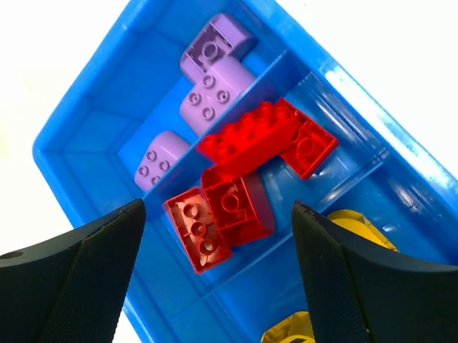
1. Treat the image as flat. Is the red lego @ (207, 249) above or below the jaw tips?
Below
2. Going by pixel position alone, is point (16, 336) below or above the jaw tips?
Below
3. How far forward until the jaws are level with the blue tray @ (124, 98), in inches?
4.4
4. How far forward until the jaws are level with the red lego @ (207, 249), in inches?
0.3
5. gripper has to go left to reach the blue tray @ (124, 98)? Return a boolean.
True
